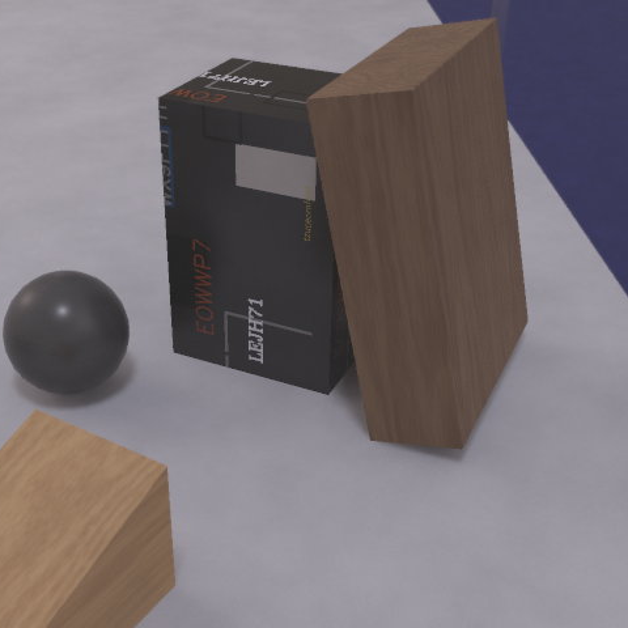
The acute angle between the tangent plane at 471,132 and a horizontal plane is 77 degrees.
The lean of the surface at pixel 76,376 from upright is 14 degrees.
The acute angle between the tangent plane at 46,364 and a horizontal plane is 89 degrees.
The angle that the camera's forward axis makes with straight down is 60 degrees.
